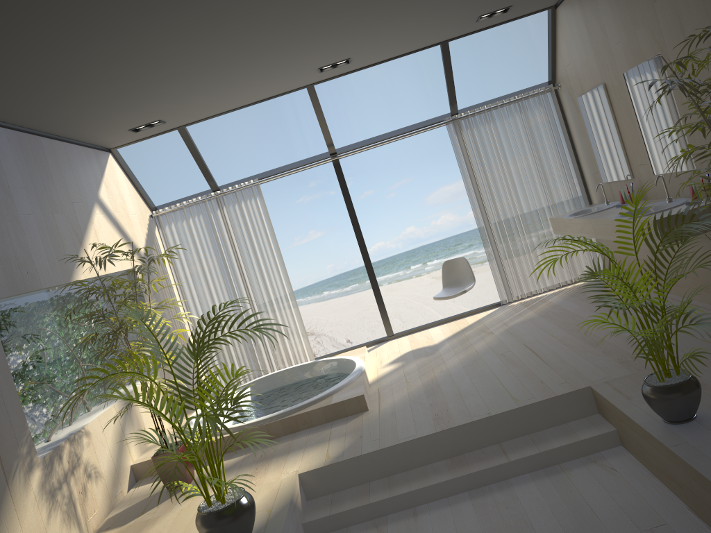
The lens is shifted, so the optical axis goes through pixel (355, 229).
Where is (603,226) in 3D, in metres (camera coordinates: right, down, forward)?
(2.00, -0.02, 4.98)

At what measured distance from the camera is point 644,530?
2617 mm

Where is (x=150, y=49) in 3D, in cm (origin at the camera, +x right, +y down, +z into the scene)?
(-127, -112, 381)

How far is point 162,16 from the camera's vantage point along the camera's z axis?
133 inches

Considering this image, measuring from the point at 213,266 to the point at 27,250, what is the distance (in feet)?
8.44

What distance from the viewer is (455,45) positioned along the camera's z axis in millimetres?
16384

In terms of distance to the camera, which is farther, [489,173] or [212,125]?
[212,125]

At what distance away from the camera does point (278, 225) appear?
16.7m

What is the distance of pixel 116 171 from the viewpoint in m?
6.07

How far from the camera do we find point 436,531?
10.2 ft

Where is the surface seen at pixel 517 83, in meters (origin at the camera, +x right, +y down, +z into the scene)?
(4.24, -3.82, 16.08)

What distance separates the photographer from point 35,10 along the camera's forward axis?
9.43 feet

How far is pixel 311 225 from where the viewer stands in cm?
1683

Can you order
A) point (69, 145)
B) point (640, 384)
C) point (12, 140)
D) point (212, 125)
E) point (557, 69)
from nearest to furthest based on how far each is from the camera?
point (640, 384)
point (12, 140)
point (69, 145)
point (557, 69)
point (212, 125)

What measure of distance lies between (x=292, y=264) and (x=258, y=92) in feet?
37.0

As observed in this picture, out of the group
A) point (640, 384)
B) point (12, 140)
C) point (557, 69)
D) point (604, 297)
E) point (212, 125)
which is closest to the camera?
point (604, 297)

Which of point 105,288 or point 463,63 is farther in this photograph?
point 463,63

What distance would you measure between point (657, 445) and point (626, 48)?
3.20 meters

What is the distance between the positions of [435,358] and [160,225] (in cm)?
329

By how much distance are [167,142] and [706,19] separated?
14013 mm

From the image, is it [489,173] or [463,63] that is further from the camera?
[463,63]

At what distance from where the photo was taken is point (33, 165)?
454cm

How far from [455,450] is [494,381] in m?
0.75
